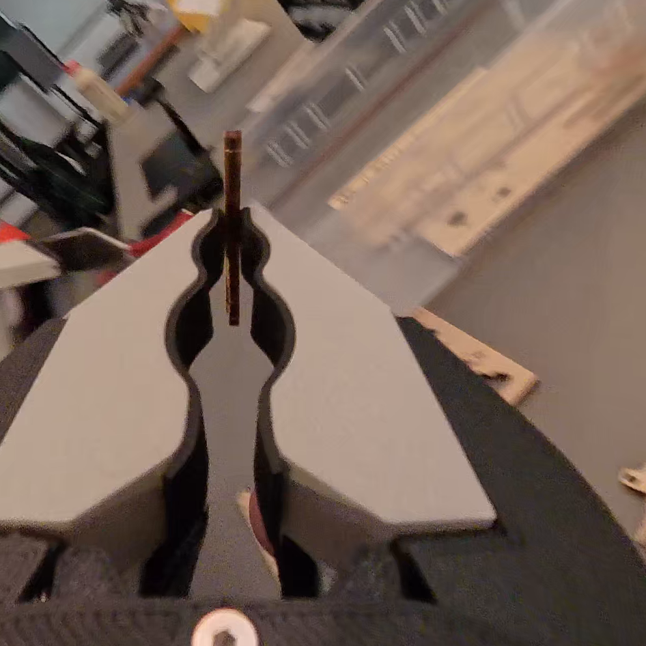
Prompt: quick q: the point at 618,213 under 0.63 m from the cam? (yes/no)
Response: Yes.

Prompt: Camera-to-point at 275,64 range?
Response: 0.827 m.

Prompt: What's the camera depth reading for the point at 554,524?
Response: 0.072 m.

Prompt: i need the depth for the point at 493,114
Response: 0.305 m.

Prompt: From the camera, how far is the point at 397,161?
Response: 0.292 m.

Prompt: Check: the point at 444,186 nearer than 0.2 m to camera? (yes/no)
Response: No.

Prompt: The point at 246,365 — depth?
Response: 0.434 m.

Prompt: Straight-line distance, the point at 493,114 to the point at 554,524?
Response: 0.278 m.

